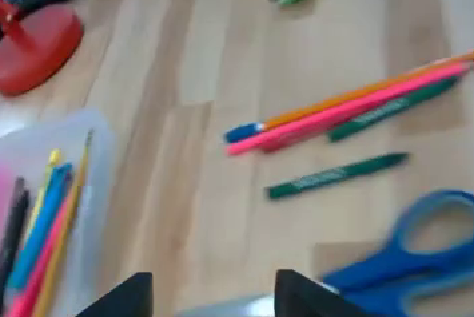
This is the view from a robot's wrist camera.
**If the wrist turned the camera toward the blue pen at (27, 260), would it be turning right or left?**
left

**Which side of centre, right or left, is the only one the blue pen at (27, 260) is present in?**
left

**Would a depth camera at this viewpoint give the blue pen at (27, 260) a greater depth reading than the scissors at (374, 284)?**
yes

